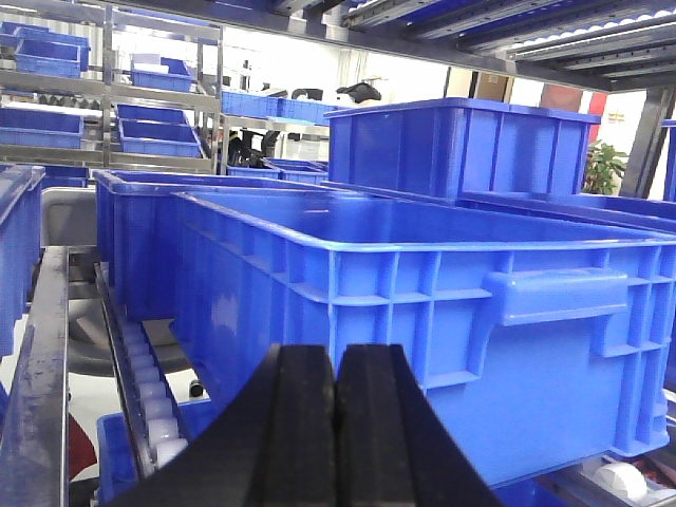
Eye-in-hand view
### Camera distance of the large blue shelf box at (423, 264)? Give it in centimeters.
28.7 centimeters

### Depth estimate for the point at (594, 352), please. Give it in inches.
14.6 inches

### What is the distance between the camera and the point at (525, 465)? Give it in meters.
0.357 meters

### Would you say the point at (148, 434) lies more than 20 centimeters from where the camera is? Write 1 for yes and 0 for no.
1

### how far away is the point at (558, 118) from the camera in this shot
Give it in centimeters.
93.9 centimeters

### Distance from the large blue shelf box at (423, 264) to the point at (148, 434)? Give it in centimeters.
23.6 centimeters

